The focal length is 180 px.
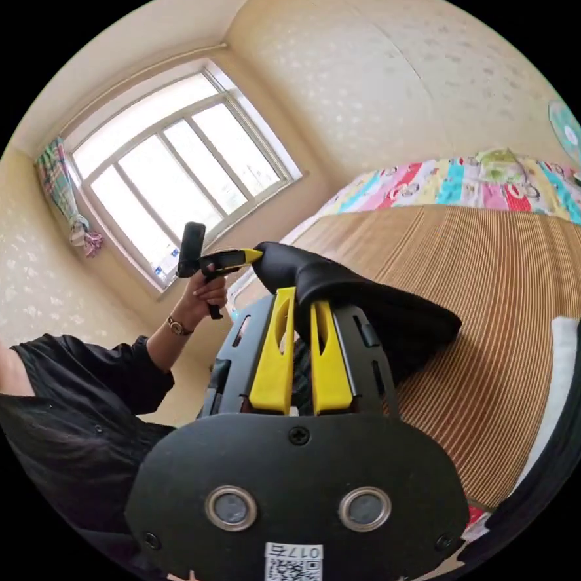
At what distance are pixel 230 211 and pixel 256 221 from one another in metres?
0.28

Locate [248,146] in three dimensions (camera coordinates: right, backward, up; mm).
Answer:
(-432, -1487, 1436)

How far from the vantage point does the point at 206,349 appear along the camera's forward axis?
1.70 metres

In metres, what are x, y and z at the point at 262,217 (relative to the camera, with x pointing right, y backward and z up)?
(-0.255, -1.600, 0.670)

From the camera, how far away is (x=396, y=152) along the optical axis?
3.216 ft

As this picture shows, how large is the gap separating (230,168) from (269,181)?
1.364 feet

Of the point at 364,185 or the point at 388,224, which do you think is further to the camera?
the point at 364,185

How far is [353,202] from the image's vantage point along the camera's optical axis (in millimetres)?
1036

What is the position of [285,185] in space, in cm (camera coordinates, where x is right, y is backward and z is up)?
(-5.8, -161.0, 100.8)

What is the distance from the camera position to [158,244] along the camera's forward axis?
135.5cm

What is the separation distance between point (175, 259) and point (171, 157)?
0.97 m

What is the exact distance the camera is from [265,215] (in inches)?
63.07

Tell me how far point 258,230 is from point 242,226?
148mm

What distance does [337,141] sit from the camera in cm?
127.3

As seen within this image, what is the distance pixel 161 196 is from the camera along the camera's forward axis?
50.32 inches

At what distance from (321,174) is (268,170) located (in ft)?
1.77

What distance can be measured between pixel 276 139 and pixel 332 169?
621 millimetres

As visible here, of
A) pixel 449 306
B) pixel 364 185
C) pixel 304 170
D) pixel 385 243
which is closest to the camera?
pixel 449 306

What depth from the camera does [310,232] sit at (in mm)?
1056

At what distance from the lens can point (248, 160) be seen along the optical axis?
1534 millimetres

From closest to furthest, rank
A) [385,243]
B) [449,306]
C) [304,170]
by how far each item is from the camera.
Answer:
[449,306] → [385,243] → [304,170]

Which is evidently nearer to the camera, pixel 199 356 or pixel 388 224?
pixel 388 224

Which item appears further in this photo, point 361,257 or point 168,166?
point 168,166
